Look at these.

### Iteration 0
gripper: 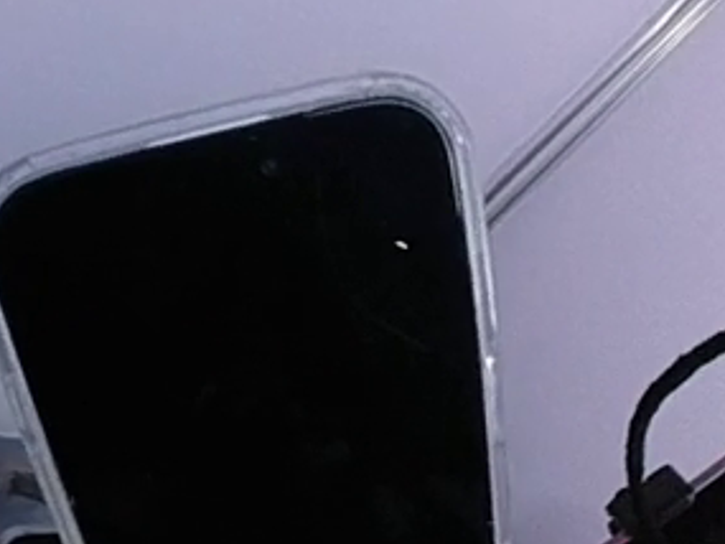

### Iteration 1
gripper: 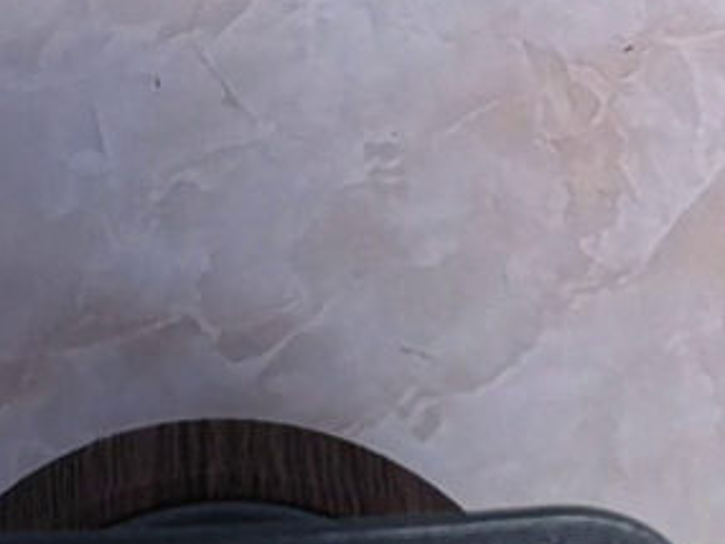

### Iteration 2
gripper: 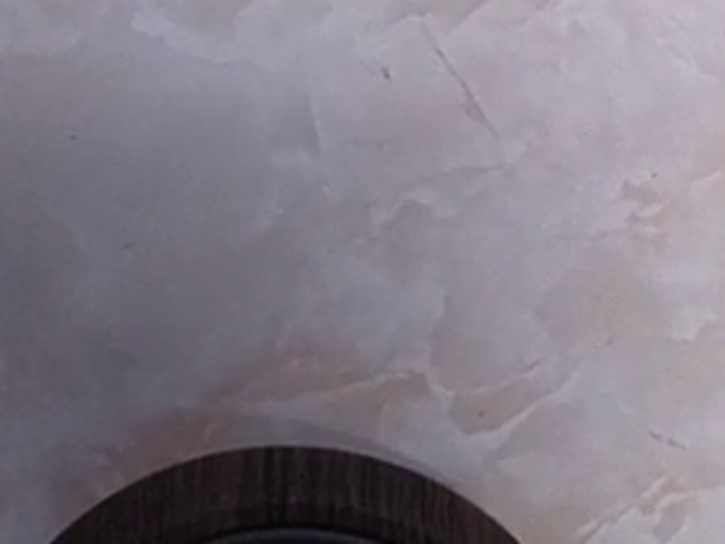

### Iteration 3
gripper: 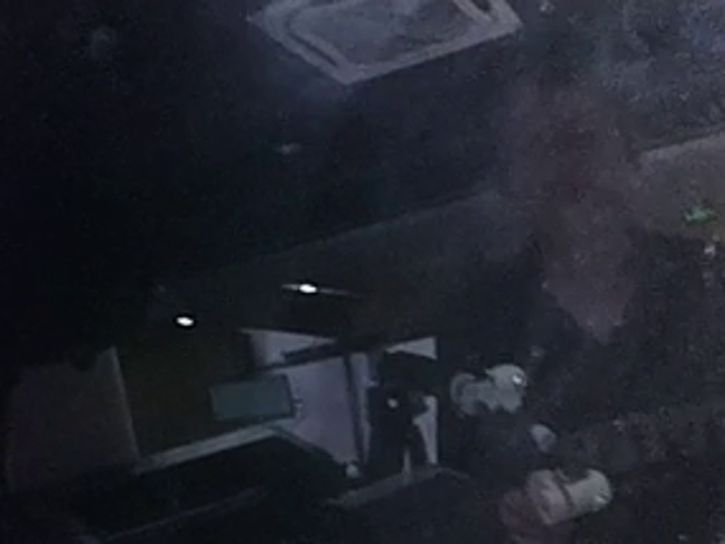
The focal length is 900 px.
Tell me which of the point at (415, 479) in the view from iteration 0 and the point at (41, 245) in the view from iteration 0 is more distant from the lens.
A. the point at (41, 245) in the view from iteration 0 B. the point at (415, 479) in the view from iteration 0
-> B. the point at (415, 479) in the view from iteration 0
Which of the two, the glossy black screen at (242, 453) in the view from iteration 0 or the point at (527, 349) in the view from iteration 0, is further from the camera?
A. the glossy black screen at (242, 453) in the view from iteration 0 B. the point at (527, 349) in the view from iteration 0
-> B. the point at (527, 349) in the view from iteration 0
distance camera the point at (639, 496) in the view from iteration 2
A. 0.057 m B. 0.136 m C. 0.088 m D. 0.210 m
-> B. 0.136 m
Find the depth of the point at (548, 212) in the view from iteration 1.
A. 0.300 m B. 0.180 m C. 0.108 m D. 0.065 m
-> B. 0.180 m
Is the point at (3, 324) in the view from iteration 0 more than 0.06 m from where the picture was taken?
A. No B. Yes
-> B. Yes
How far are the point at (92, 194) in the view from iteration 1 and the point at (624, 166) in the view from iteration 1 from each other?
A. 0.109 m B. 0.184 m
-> A. 0.109 m
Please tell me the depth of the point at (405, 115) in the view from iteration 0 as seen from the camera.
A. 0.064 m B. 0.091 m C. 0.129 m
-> C. 0.129 m
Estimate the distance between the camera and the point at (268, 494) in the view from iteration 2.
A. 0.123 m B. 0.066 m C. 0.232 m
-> A. 0.123 m
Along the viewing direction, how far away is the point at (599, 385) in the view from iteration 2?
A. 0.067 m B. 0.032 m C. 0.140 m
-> C. 0.140 m
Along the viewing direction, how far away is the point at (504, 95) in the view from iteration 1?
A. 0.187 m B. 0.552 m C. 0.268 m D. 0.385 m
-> A. 0.187 m
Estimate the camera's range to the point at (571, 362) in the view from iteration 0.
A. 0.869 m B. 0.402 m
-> A. 0.869 m
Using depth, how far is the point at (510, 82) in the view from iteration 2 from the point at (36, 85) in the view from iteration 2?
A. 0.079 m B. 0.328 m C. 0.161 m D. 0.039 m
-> A. 0.079 m
